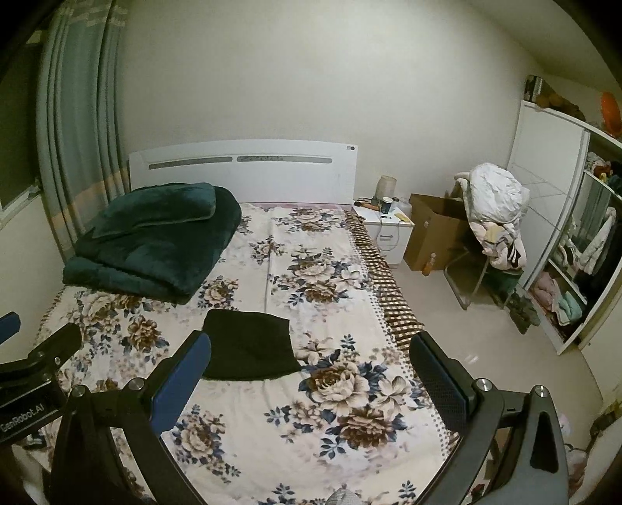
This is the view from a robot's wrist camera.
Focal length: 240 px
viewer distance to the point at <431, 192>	72.4 in
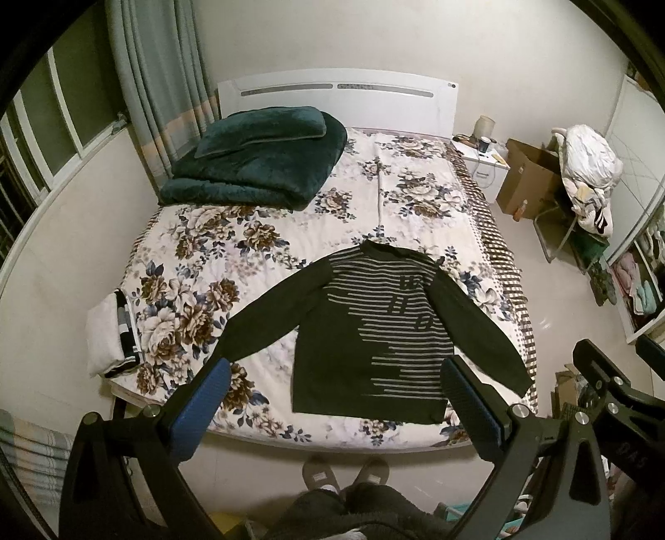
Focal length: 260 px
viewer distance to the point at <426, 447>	22.8 in
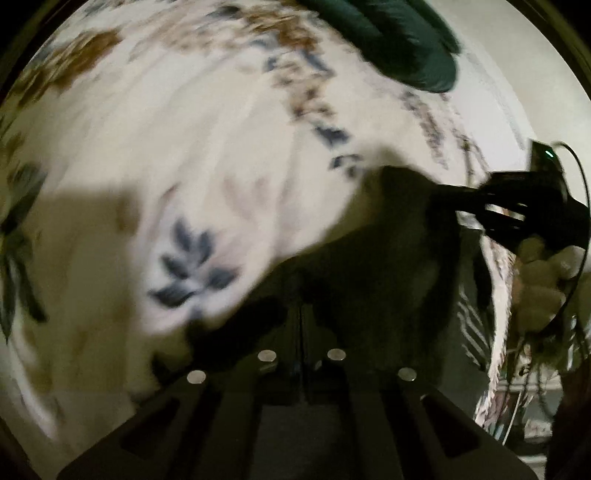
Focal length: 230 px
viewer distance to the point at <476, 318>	10.0 in
